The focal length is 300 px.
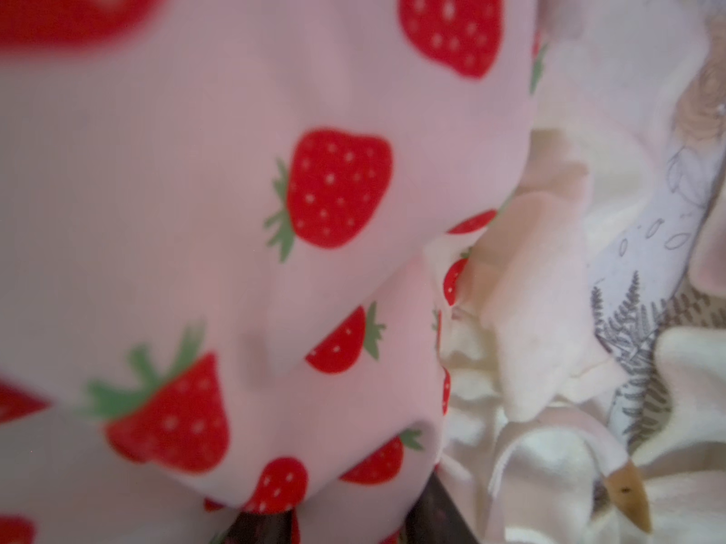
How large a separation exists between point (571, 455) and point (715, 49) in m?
0.144

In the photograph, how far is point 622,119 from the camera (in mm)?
107

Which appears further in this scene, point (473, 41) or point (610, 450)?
point (610, 450)

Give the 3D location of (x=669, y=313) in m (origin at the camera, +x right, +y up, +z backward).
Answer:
(0.123, -0.016, -0.126)

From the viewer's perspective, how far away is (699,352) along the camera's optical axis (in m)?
0.123

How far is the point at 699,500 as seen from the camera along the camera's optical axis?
122 mm

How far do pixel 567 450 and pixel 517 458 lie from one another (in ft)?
0.067

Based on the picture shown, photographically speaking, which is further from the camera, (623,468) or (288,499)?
(623,468)

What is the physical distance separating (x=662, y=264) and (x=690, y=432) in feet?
0.211

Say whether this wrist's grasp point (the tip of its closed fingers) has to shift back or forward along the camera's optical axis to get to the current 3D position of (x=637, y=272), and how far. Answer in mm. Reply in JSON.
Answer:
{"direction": "forward", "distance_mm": 27}

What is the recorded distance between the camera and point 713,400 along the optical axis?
12.1cm

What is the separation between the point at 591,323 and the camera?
0.116 metres

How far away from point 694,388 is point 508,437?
7.7cm

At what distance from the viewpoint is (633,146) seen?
10.6 centimetres

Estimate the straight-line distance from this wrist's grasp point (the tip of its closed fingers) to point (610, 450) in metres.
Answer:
0.104

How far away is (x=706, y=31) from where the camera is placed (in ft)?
0.337

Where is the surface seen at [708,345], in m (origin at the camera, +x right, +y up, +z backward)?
(0.135, -0.027, -0.122)

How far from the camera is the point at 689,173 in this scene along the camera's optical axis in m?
0.118

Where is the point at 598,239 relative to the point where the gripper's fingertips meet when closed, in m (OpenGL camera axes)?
(0.089, 0.064, -0.021)

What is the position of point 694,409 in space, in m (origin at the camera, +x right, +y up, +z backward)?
(0.129, -0.050, -0.121)

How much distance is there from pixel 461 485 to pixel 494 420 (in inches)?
1.01

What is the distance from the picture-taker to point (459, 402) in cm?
11.2

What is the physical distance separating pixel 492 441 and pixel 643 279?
84mm

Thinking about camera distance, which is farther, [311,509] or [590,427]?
[590,427]

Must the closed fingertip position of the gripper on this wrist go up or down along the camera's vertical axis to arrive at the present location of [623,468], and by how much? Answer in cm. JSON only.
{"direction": "down", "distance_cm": 2.0}
